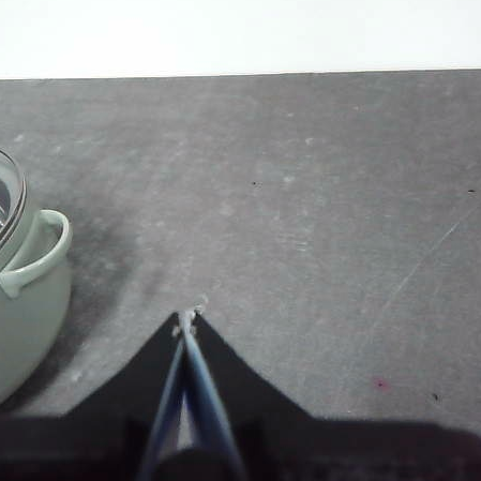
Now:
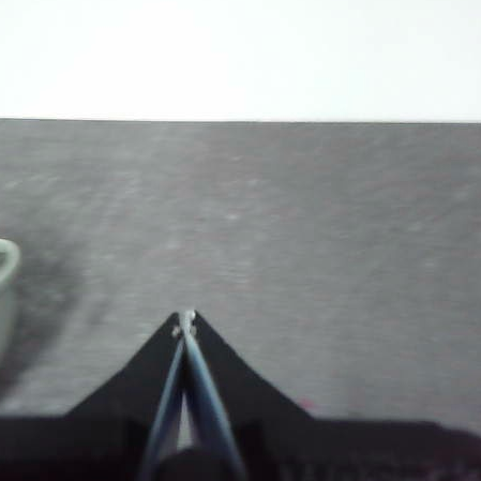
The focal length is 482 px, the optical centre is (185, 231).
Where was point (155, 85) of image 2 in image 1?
[202, 37]
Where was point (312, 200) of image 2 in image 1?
[377, 159]
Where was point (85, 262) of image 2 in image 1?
[135, 230]
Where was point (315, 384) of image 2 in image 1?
[387, 361]
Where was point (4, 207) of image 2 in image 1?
[51, 172]
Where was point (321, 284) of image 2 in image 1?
[391, 252]
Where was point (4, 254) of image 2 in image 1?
[55, 226]
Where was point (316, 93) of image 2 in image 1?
[379, 39]
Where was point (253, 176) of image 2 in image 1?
[310, 134]
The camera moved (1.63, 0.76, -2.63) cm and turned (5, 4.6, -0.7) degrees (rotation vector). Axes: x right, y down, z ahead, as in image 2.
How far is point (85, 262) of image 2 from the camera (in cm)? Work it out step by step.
Match in image 1: (135, 230)
Lens distortion: small
With the camera's turn undone = (135, 230) rotated by (-5, -4.6, 0.7) degrees = (95, 272)
Shift in x = 95 − 85 = 10 px
Pixels from centre = 95 − 185 = -90 px
Depth = (focal length × move right − pixels from centre × move ahead) / shift = (482 × 1.63 − (-90) × (-2.63)) / 10 = (785.66 − 236.7) / 10 = 548.96 / 10 = 54.9 cm
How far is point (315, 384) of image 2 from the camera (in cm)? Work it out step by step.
Match in image 1: (387, 361)
Lens distortion: small
With the camera's turn undone = (387, 361) rotated by (-5, -4.6, 0.7) degrees = (346, 405)
Shift in x = 346 − 315 = 31 px
Pixels from centre = 346 − 185 = 161 px
Depth = (focal length × move right − pixels from centre × move ahead) / shift = (482 × 1.63 − 161 × (-2.63)) / 31 = (785.66 − (-423.43)) / 31 = 1209.09 / 31 = 39.0 cm
